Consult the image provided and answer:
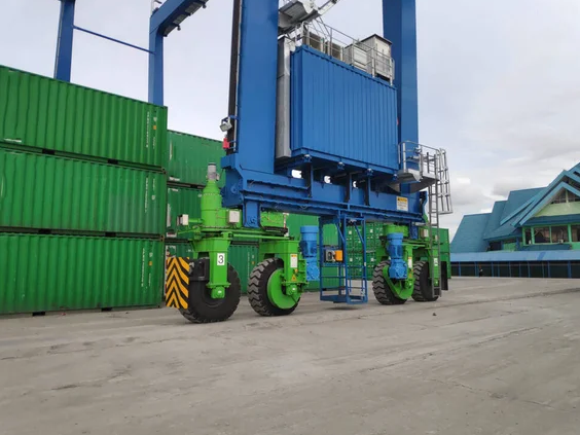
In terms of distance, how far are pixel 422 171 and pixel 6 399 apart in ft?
44.8

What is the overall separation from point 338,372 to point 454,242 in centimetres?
5403

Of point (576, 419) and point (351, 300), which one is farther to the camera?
point (351, 300)

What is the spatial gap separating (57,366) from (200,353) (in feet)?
6.41

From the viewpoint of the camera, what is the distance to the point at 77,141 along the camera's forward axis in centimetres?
1226

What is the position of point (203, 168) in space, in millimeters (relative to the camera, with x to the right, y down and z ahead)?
(-3447, -1961, 16700)

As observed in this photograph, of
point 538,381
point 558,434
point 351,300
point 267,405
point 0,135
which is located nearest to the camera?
point 558,434

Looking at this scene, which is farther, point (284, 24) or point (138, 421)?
point (284, 24)

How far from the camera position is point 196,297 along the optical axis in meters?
9.52

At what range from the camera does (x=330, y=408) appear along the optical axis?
4124 mm

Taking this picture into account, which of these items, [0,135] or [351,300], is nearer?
[0,135]

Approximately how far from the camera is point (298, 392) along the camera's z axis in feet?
15.3

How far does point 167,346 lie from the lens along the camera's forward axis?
7129 millimetres

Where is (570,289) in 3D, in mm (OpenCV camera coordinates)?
(13770, 3535, 20643)

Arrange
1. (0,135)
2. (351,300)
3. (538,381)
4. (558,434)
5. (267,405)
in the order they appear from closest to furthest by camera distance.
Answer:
(558,434) < (267,405) < (538,381) < (0,135) < (351,300)

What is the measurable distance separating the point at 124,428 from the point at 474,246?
55.2 meters

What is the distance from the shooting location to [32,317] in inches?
444

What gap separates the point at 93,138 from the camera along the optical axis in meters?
12.5

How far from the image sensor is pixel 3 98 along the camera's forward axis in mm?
11184

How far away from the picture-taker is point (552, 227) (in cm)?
4279

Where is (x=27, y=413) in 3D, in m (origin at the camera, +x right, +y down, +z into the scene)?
(-2.47, 1.84, 3.99)

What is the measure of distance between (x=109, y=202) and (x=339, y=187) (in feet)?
23.7

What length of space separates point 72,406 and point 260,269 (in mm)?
6598
